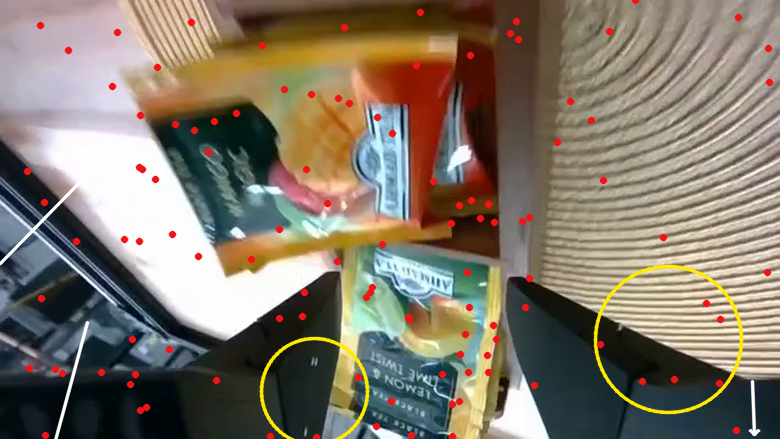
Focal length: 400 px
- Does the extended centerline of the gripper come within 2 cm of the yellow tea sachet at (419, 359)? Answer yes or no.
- No.
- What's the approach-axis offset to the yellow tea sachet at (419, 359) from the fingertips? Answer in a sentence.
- The gripper's remaining advance to be level with the yellow tea sachet at (419, 359) is 2.8 cm.
